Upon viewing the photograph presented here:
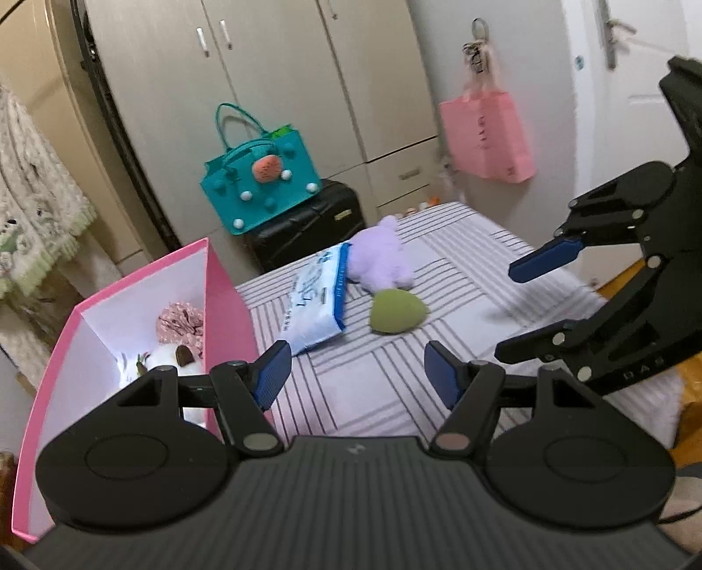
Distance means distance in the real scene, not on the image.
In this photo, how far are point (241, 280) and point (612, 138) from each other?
4.155ft

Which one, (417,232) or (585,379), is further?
(417,232)

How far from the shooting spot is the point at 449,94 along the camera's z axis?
100.9 centimetres

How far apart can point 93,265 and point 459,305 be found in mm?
1127

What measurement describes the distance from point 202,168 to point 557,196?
1.033 metres

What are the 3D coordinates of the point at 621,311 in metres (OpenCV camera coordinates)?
(0.116, 0.017, 0.106)

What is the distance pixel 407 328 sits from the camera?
28.7cm

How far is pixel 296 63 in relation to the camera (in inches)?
33.51

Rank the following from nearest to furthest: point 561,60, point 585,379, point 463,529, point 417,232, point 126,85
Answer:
point 463,529 → point 585,379 → point 417,232 → point 561,60 → point 126,85

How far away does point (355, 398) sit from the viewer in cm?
24.8

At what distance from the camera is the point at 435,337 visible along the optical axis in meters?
0.276

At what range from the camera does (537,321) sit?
25.5 centimetres

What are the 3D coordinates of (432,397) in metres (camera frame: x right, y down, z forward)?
(0.060, 0.095, 0.231)

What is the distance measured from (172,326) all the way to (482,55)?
0.959 m

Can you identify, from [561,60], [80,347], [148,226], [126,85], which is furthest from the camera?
[148,226]

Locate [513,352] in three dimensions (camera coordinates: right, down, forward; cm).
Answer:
(8.7, 4.4, 16.0)

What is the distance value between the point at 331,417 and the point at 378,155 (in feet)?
3.401

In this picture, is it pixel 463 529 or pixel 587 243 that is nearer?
pixel 463 529

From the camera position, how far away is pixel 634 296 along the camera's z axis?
103mm

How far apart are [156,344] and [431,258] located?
1.119 ft

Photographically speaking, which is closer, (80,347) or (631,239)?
(631,239)

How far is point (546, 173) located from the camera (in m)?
0.768

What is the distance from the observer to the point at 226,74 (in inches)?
30.61
